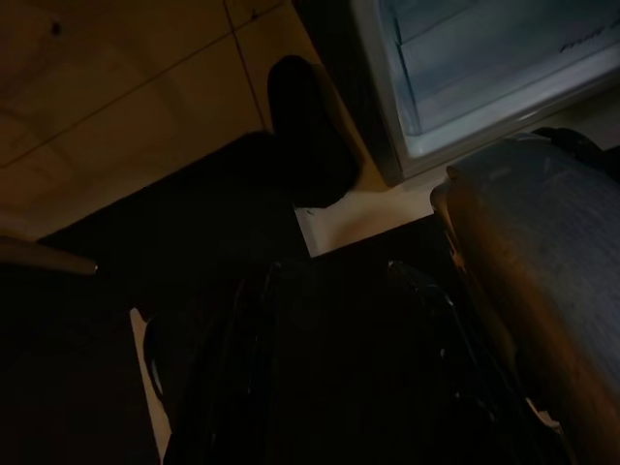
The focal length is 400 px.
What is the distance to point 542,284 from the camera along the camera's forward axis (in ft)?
0.428

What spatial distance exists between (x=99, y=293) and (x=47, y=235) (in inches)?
7.28

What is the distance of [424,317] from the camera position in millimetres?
81

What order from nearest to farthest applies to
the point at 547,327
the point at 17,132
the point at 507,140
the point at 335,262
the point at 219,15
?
the point at 547,327 → the point at 507,140 → the point at 335,262 → the point at 219,15 → the point at 17,132

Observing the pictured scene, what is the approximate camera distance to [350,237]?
54.8 centimetres

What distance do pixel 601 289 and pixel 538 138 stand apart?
4.10 inches

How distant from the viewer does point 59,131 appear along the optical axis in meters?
0.804

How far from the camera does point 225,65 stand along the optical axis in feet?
2.153

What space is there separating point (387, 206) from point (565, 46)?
0.257 m

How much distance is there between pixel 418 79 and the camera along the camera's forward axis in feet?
1.139

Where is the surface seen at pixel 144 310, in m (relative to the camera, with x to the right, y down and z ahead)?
(-0.279, 0.127, 0.651)

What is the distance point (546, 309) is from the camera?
4.95 inches

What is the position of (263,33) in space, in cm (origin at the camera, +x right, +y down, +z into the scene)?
(-8.2, -32.5, 63.7)

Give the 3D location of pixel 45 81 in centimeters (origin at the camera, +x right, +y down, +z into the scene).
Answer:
(-57.8, -32.7, 84.2)

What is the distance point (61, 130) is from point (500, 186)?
2.911 ft

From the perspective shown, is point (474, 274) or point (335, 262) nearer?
point (474, 274)

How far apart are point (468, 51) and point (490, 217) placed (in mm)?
247

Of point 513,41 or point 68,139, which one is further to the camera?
point 68,139

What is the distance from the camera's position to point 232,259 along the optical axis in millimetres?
605

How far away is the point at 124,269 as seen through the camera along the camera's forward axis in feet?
2.221

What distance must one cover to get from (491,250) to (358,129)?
192 mm

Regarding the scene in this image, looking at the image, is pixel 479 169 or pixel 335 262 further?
pixel 335 262

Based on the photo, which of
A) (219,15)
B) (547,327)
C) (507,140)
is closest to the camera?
(547,327)
